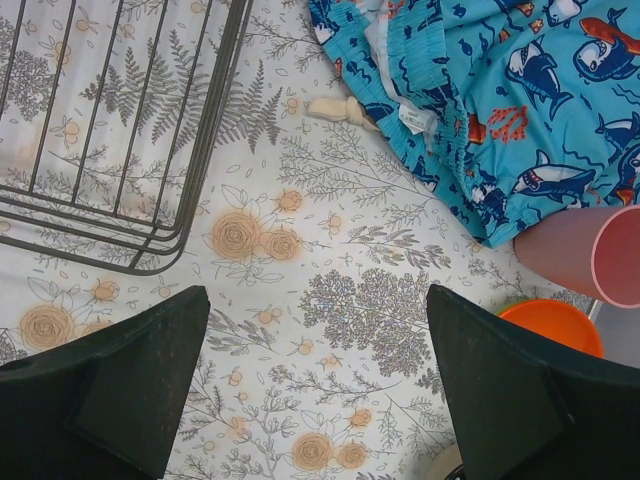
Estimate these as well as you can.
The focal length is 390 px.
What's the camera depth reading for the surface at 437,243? 14.8 inches.
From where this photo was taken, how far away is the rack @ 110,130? 12.4 inches.
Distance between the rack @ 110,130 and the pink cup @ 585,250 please 15.1 inches.
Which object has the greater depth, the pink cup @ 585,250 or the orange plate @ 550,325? The orange plate.
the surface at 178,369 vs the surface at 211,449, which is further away The surface at 211,449.
